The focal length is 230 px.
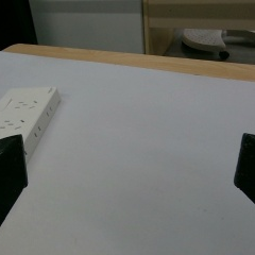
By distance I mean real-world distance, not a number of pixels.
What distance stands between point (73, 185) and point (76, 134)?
8.2 centimetres

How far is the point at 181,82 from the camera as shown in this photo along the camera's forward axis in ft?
1.256

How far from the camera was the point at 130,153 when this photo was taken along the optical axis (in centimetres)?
27.2

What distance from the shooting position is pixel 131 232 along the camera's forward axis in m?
0.201

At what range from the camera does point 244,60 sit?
5.407 feet

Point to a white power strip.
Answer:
[17, 120]

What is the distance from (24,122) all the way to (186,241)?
23.1 cm

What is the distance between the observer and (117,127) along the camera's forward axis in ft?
1.015

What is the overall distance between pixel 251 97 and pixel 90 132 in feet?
0.753

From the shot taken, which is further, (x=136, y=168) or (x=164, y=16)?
(x=164, y=16)

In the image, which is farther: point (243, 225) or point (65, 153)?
point (65, 153)

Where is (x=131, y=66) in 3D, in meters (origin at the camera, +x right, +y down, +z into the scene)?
(0.007, -0.125, 0.474)

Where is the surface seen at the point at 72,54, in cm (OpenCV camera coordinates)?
(-13.4, -17.8, 55.5)

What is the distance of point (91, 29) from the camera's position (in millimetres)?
1500

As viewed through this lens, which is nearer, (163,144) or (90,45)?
(163,144)

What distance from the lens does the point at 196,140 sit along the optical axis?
0.280 metres

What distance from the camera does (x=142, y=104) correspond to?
34.4cm

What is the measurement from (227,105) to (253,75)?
0.120m
